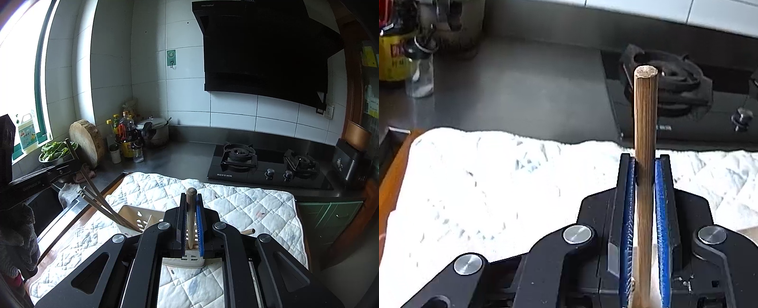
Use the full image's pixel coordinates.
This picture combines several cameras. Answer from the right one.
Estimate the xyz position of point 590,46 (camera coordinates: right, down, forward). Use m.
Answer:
(0.062, -0.320, 1.026)

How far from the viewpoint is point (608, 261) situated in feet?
0.269

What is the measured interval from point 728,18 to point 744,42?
0.105 meters

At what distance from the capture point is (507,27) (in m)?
0.978

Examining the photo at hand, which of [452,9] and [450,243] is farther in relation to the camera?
[452,9]

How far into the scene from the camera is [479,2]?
810 millimetres

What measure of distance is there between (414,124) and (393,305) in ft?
1.186

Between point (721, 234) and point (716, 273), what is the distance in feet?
0.034

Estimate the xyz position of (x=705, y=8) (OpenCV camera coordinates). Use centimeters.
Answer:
(42.3, -44.8, 97.6)

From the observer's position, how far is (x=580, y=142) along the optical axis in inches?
25.76

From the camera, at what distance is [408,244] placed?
396 millimetres

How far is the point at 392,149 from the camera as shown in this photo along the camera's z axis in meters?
0.590

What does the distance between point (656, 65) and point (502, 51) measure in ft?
1.341

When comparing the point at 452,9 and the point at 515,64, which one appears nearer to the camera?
the point at 452,9

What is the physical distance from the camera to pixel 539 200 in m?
0.495

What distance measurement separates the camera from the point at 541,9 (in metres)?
0.955

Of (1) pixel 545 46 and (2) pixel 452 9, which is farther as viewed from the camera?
(1) pixel 545 46

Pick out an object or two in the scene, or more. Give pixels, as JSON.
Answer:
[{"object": "wooden chopstick", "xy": [644, 117]}]
